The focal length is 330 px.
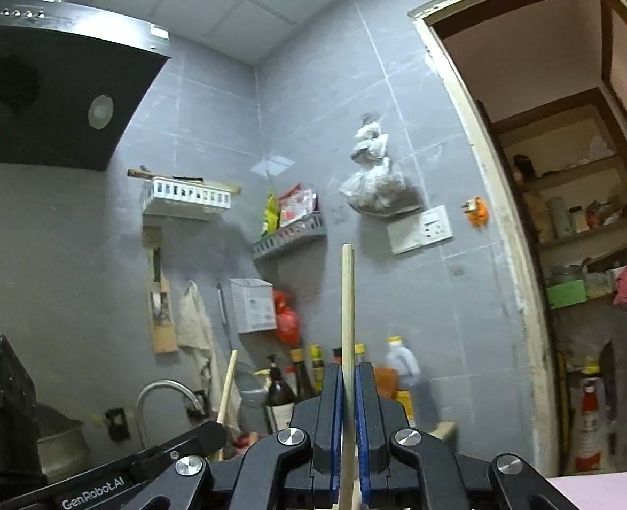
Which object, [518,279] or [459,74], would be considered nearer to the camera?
[518,279]

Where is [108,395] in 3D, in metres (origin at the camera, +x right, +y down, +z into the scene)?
(-0.504, 0.319, 0.626)

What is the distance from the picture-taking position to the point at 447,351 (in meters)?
0.735

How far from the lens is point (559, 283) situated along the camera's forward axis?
56.59 inches

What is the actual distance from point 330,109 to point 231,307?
0.725 metres

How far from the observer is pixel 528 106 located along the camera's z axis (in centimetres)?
157.8

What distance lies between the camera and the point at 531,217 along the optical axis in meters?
1.648

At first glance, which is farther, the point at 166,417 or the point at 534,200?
the point at 534,200

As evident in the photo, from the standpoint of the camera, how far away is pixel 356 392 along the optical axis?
0.099 metres

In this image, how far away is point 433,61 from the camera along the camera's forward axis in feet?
2.642

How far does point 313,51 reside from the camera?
1.146 meters

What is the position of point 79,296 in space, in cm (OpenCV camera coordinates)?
(-58.0, 8.4, 65.5)

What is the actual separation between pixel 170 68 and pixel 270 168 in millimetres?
592

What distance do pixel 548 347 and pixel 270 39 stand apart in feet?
5.159

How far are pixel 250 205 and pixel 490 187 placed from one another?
790mm

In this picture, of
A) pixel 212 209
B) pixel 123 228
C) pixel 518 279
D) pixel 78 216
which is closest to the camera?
pixel 518 279

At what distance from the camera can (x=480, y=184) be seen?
0.714m

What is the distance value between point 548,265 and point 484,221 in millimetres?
1296

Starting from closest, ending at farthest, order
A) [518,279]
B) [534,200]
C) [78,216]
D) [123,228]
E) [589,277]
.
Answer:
[518,279], [78,216], [123,228], [589,277], [534,200]

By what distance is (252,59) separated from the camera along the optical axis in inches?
53.95

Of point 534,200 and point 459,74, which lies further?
point 534,200

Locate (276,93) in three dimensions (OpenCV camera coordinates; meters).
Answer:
(-0.164, -0.681, 1.267)

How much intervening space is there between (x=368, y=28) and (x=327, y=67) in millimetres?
219
